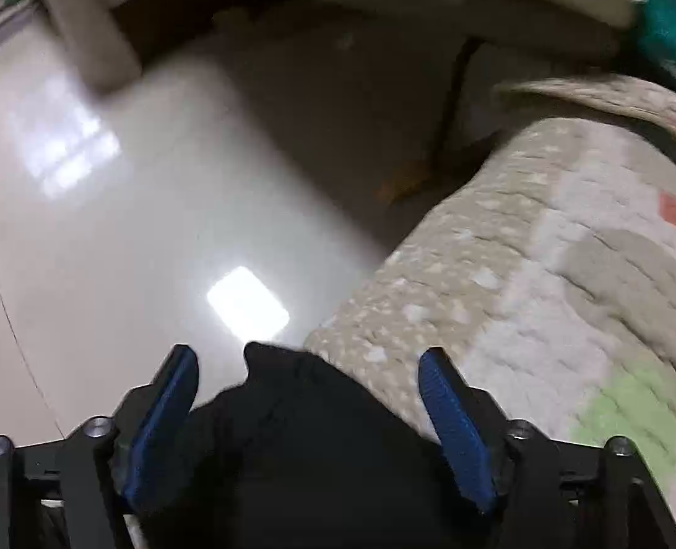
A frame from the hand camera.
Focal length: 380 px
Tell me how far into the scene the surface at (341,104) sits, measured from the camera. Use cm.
73.5
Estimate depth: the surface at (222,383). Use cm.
50.0
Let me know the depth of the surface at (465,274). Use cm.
20.4
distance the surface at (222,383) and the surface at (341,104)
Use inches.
22.9
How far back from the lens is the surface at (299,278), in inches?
22.6
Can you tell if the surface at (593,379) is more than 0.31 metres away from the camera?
no
